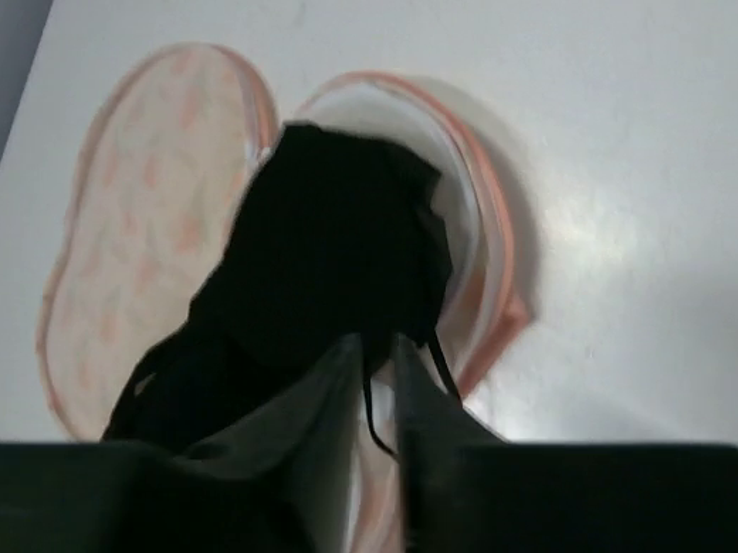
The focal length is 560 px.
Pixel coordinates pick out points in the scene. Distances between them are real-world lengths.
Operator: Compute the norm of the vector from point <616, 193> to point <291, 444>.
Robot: ~8.5 inches
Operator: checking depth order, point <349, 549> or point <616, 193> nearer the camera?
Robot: Point <616, 193>
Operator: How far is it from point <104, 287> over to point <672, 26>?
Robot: ~15.5 inches
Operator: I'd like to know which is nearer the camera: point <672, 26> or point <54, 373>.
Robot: Point <672, 26>
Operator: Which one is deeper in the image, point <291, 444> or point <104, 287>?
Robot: Point <104, 287>
